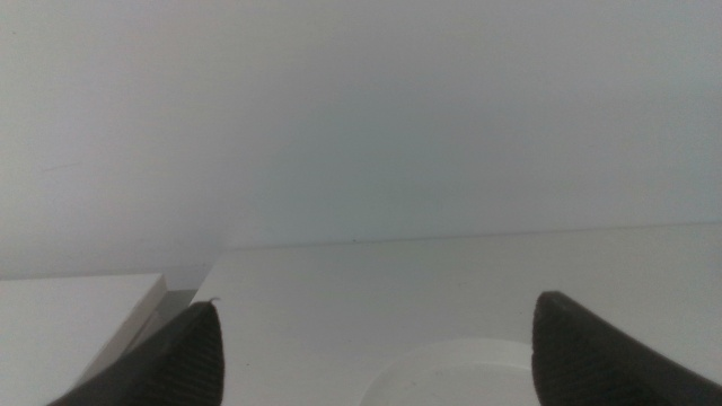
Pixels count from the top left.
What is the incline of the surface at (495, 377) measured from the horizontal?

around 3°

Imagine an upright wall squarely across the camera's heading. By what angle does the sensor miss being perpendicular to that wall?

around 70°

